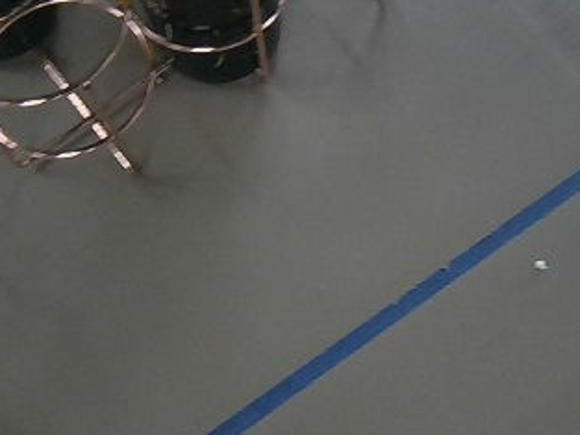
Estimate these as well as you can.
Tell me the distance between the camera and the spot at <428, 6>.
about 49.8cm

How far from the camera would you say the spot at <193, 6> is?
about 42.9cm

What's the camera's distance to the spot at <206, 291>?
about 45.0cm

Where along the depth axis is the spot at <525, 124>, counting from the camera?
about 47.5cm

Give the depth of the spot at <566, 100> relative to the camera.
about 47.9cm

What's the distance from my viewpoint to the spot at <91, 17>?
about 49.7cm

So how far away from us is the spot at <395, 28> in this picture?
about 49.4cm

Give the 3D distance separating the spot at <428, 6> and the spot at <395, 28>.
about 2.5cm

